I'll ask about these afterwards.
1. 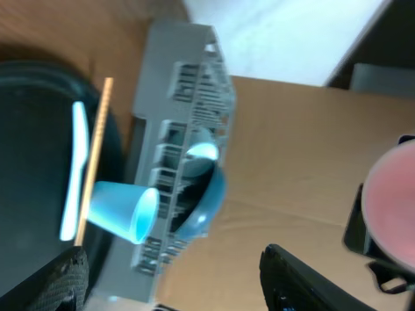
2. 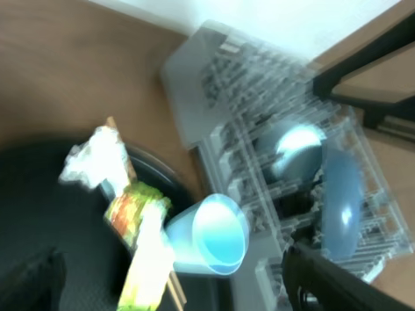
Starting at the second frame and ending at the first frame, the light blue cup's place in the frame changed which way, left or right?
Left.
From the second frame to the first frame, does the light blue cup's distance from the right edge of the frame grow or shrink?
Grow.
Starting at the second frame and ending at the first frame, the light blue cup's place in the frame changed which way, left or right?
Left.
